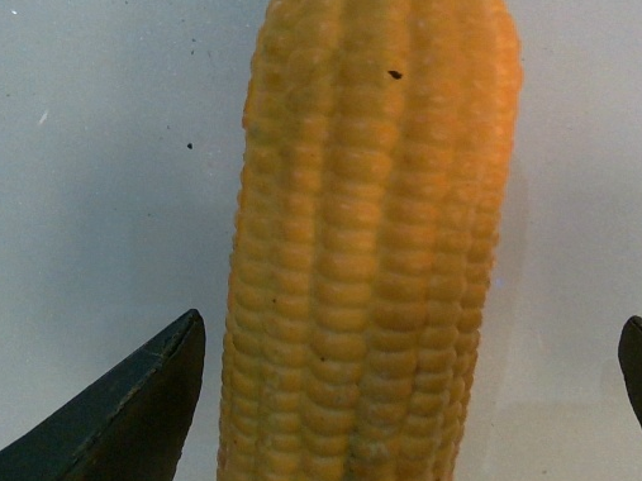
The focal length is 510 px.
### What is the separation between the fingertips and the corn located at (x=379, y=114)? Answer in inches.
1.8 inches.

